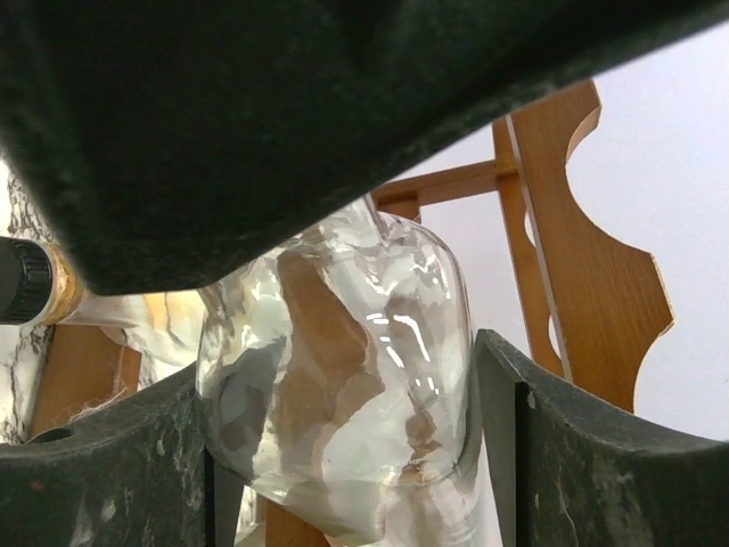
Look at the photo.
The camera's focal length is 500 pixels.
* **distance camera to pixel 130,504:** 7.1 cm
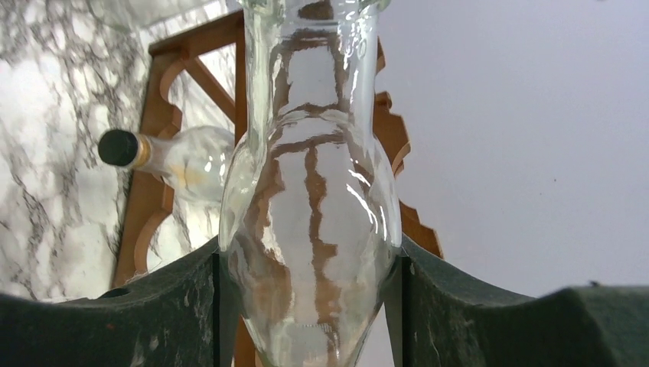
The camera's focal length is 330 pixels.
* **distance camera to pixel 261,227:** 9.6 cm
